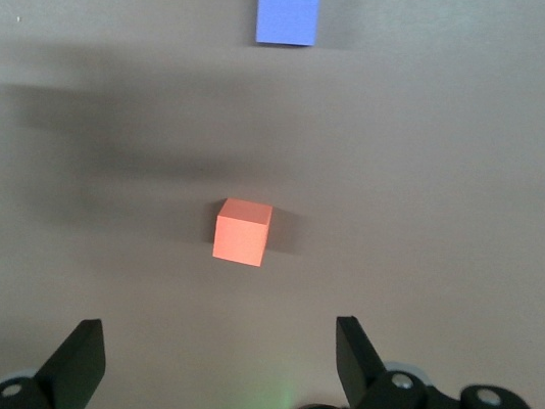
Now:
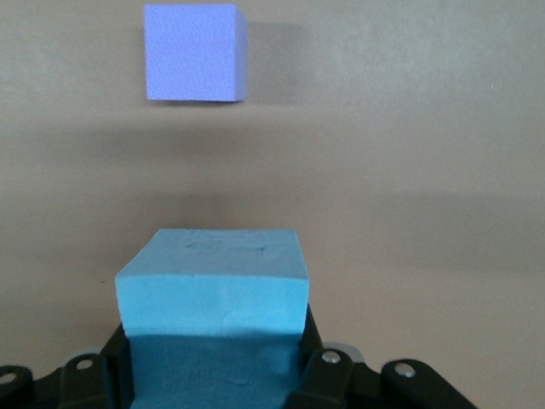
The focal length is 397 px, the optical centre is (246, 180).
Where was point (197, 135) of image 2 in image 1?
[278, 68]
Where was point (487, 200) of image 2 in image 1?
[475, 123]
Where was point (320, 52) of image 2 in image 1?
[370, 13]
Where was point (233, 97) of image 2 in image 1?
[312, 43]
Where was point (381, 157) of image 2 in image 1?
[405, 90]
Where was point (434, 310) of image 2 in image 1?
[431, 198]
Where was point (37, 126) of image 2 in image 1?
[164, 57]
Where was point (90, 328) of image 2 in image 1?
[190, 202]
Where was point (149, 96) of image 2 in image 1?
[258, 39]
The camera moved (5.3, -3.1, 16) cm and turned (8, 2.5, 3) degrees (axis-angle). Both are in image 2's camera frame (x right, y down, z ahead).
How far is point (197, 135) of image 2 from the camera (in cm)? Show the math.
In image 1: (278, 68)
Lens distortion: small
Corrected for the turn = (278, 68) rotated by (-8, -2.5, -3) degrees = (256, 125)
Parallax in x = 256 - 197 = 59 px
Pixels from centre = 256 - 246 = 10 px
Depth = (focal length * move right - pixels from centre * move ahead) / parallax = (397 * 5.3 - 10 * 16) / 59 = (2104.1 - 160) / 59 = 1944.1 / 59 = 33.0 cm
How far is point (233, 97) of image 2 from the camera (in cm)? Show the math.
In image 1: (312, 43)
Lens distortion: small
Corrected for the turn = (312, 43) rotated by (-8, -2.5, -3) degrees = (287, 100)
Parallax in x = 287 - 233 = 54 px
Pixels from centre = 287 - 246 = 41 px
Depth = (focal length * move right - pixels from centre * move ahead) / parallax = (397 * 5.3 - 41 * 16) / 54 = (2104.1 - 656) / 54 = 1448.1 / 54 = 26.8 cm
